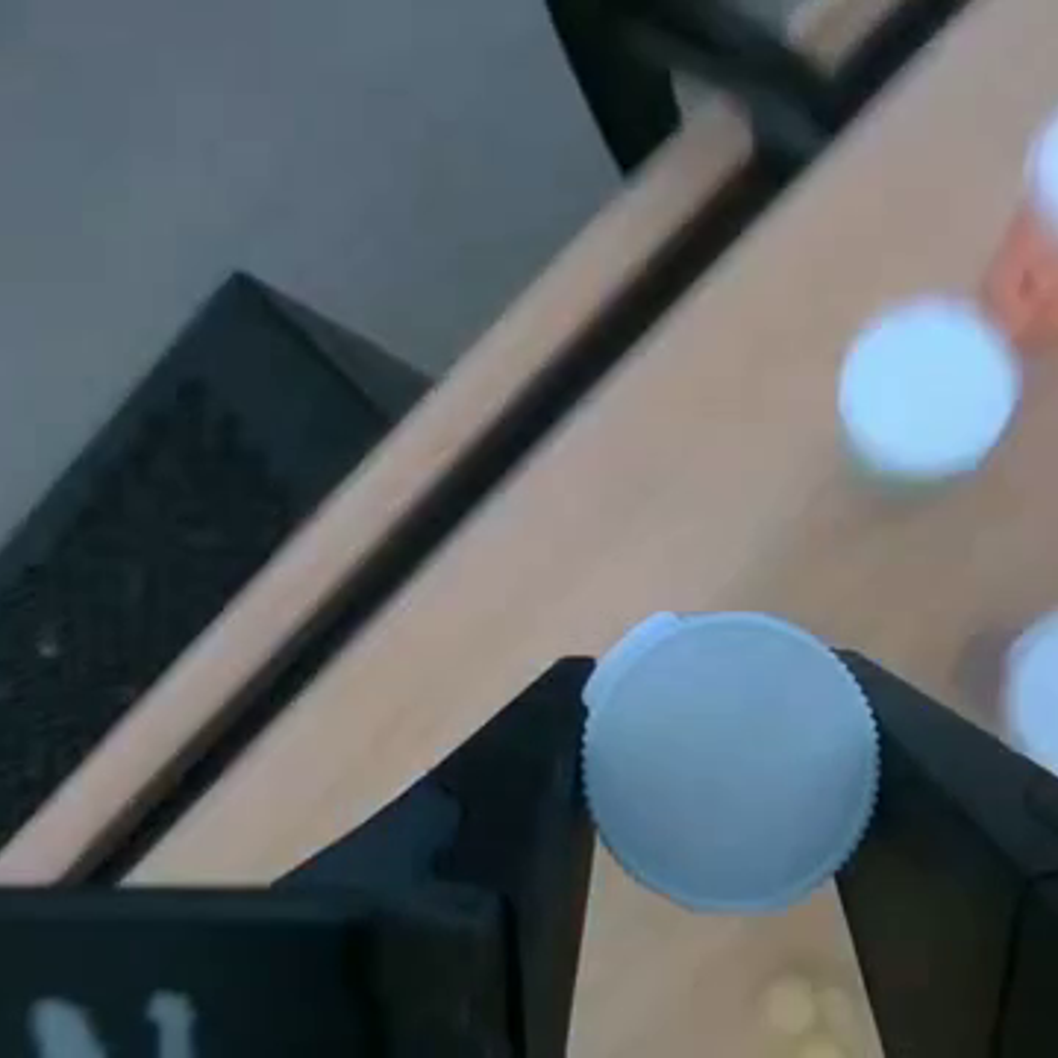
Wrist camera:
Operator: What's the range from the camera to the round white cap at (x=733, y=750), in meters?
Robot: 0.083 meters
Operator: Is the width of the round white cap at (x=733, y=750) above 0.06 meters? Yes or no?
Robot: No
